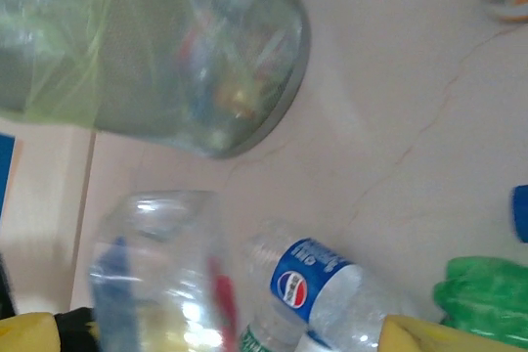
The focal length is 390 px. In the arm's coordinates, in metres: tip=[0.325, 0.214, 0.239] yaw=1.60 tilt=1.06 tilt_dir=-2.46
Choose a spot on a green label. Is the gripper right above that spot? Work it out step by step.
Green label: at (250, 347)
Going straight down, the gripper lands at: (482, 322)
Error right in the image ~ -0.155 m
Error up in the image ~ -0.021 m
Image right, in the arm's axes = (cos(yaw), sin(yaw)) = (cos(1.60), sin(1.60)) = (-0.029, 1.000)
Image up, in the arm's axes = (-sin(yaw), cos(yaw)) = (-1.000, -0.029)
Move = error right * image right + error up * image up = -0.155 * (-0.029, 1.000) + (-0.021) * (-1.000, -0.029) = (0.025, -0.154) m
New position = tip + move = (0.325, 0.214) + (0.025, -0.154) = (0.350, 0.060) m
Length of the move = sqrt(0.025**2 + (-0.154)**2) = 0.156 m
Lined up (within 0.02 m)? 0.156 >= 0.02, so no
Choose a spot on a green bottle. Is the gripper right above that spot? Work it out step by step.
Green bottle: at (483, 292)
Going straight down, the gripper lands at: (482, 322)
Error right in the image ~ 0.015 m
Error up in the image ~ 0.017 m
Image right, in the arm's axes = (cos(yaw), sin(yaw)) = (cos(1.60), sin(1.60)) = (-0.029, 1.000)
Image up, in the arm's axes = (-sin(yaw), cos(yaw)) = (-1.000, -0.029)
Move = error right * image right + error up * image up = 0.015 * (-0.029, 1.000) + 0.017 * (-1.000, -0.029) = (-0.017, 0.015) m
New position = tip + move = (0.325, 0.214) + (-0.017, 0.015) = (0.308, 0.229) m
Length of the move = sqrt((-0.017)**2 + 0.015**2) = 0.023 m
Lined up (within 0.02 m)? 0.023 >= 0.02, so no
